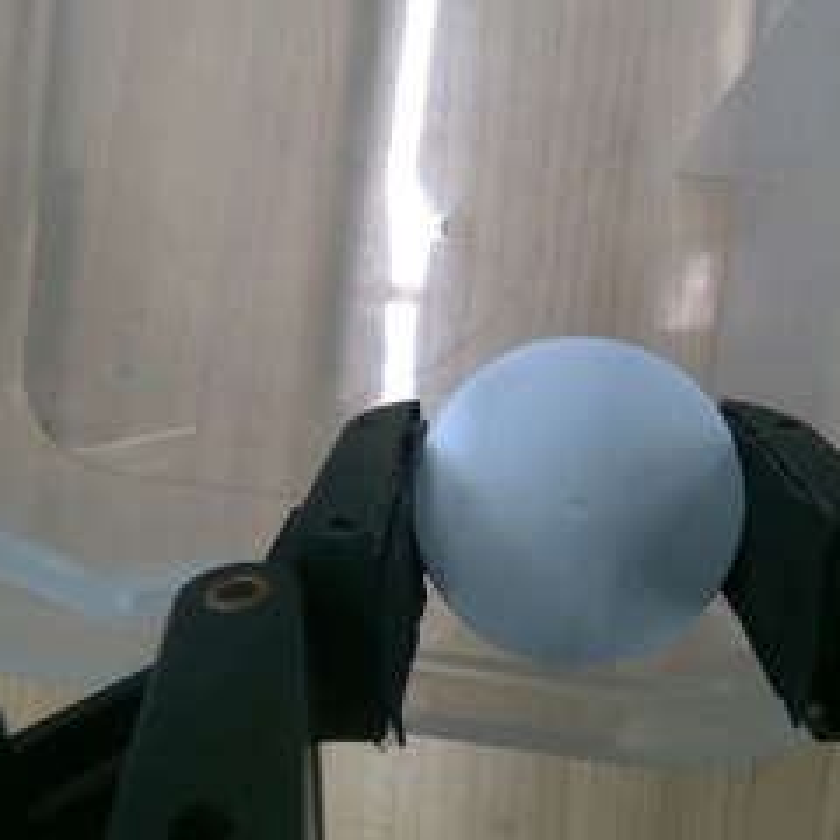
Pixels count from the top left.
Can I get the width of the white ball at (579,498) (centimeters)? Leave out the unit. 3.9
